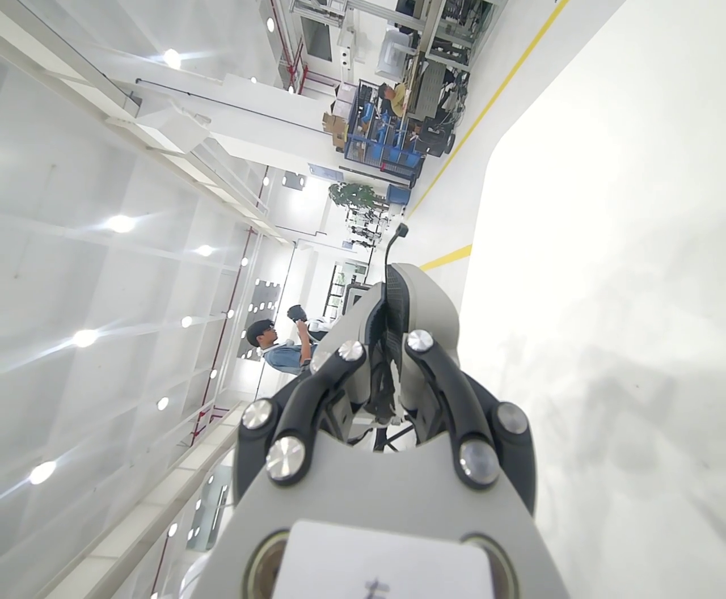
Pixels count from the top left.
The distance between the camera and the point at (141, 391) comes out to 4.39 m.
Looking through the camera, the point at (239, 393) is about 6.54 m away.
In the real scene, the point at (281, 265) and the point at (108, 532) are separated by 5.57 m, point to point.
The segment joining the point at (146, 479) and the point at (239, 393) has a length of 2.09 m.
